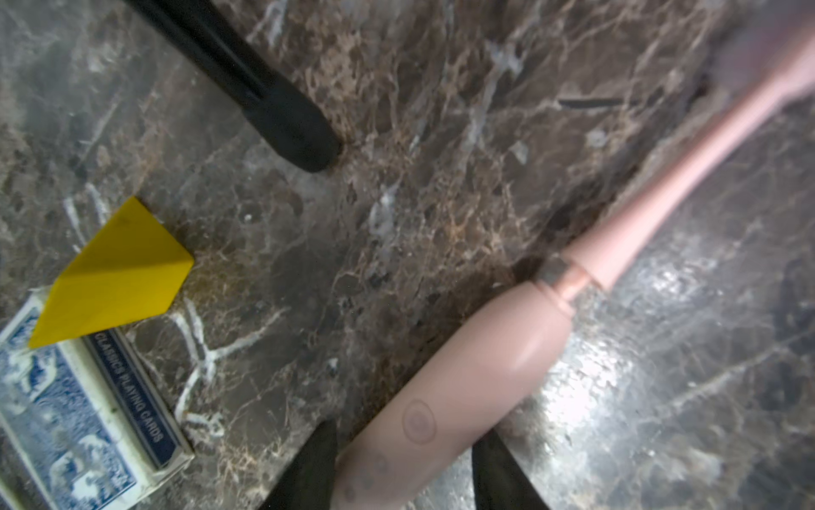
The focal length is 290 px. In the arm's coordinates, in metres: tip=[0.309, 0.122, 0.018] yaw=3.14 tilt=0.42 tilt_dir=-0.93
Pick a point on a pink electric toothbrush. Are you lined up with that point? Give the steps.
Pink electric toothbrush: pixel (490, 365)
Going straight down, the gripper lands at: (405, 425)
Gap right in the picture ≈ 0.026 m
Gap up in the picture ≈ 0.029 m
Picture right, in the arm's axes = (cos(yaw), sin(yaw)) = (cos(3.14), sin(3.14)) = (-1.000, 0.002)
Picture up, in the arm's axes = (-sin(yaw), cos(yaw)) = (-0.002, -1.000)
Move = gap right × picture right + gap up × picture up = 0.026 × (-1.000, 0.002) + 0.029 × (-0.002, -1.000) = (-0.026, -0.029) m
Target = tip + move = (0.309, 0.122) + (-0.026, -0.029) = (0.283, 0.093) m
Distance to move = √((-0.026)² + (-0.029)²) = 0.039 m
Lined up (within 0.02 m)? 0.039 ≥ 0.02, so no
